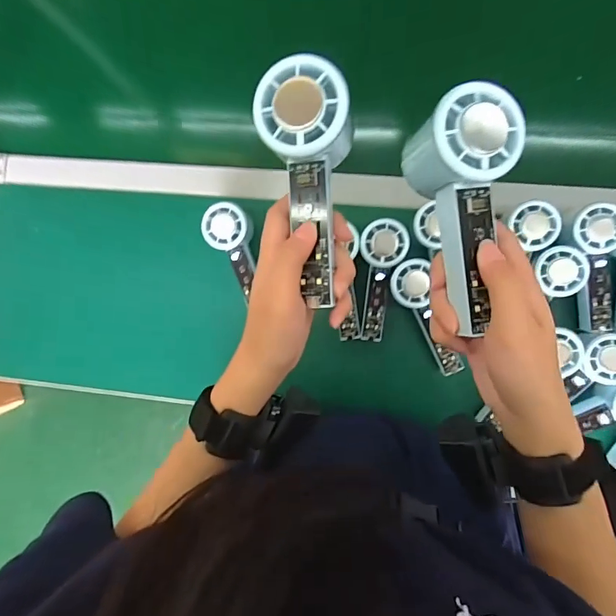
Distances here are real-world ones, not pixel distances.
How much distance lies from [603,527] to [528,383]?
0.118 m

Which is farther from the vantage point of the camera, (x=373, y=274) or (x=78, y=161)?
(x=78, y=161)

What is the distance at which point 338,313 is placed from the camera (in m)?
0.286

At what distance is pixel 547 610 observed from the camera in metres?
0.207

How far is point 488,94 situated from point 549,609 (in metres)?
0.285

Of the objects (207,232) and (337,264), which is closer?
(337,264)

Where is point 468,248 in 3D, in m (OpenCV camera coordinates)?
(0.102, -0.038, 0.261)

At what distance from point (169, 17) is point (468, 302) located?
40.13 inches

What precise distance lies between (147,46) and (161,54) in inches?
1.42

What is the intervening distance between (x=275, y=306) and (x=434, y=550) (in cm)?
17.5

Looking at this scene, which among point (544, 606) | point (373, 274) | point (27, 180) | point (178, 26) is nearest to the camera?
point (544, 606)

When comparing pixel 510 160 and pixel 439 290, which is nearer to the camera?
pixel 510 160

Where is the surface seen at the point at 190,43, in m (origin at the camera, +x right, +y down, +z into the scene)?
(-0.278, -0.626, 0.976)

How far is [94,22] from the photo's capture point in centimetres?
83.7

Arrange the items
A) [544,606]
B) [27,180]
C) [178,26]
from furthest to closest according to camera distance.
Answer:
[178,26] > [27,180] > [544,606]

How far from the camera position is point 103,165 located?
0.682 m

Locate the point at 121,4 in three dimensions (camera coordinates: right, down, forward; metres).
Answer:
(-0.382, -0.620, 0.844)

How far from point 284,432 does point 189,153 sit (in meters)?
1.037

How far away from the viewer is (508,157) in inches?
9.85

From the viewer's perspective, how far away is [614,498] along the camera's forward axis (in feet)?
1.623

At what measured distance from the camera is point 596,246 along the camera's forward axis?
473 mm

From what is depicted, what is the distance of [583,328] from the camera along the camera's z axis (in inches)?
20.13

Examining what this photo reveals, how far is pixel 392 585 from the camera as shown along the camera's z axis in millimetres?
207
